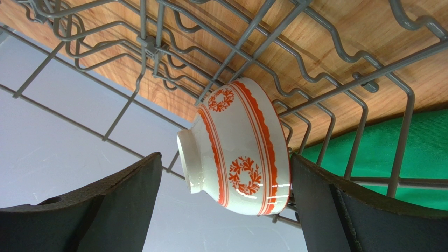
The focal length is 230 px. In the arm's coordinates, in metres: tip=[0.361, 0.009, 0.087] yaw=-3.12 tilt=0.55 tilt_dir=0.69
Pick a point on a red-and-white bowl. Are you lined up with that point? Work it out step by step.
Red-and-white bowl: pixel (239, 151)
Spot straight below the gripper: (226, 157)
Error right in the image ≈ 0.006 m
Error up in the image ≈ 0.008 m
Image right, in the arm's axes = (cos(yaw), sin(yaw)) = (cos(-3.12), sin(-3.12)) = (-1.000, -0.022)
Image up, in the arm's axes = (-sin(yaw), cos(yaw)) = (0.022, -1.000)
Move = error right * image right + error up * image up = 0.006 * (-1.000, -0.022) + 0.008 * (0.022, -1.000) = (-0.006, -0.008) m
New position = tip + move = (0.361, 0.009) + (-0.006, -0.008) = (0.355, 0.001) m
Length of the move = sqrt((-0.006)^2 + (-0.008)^2) = 0.010 m
Lined up (within 0.02 m)? 0.010 < 0.02, so yes
